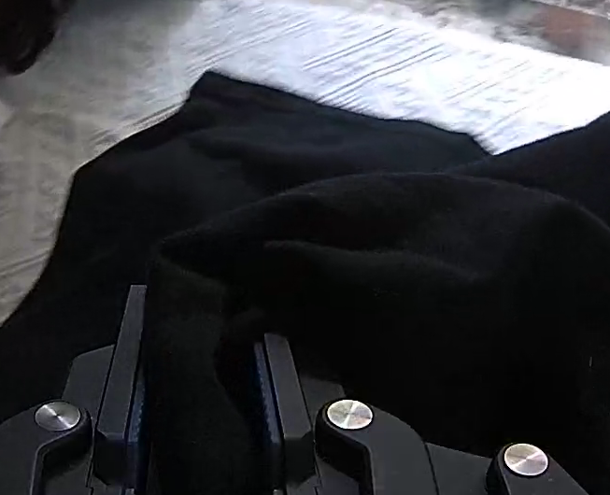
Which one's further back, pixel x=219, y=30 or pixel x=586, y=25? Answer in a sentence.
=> It would be pixel x=586, y=25.
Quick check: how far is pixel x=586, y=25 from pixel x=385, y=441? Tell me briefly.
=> 61.7 inches or so.
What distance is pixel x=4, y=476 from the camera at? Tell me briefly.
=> Depth: 2.4 inches.
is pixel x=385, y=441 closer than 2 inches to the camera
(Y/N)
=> N
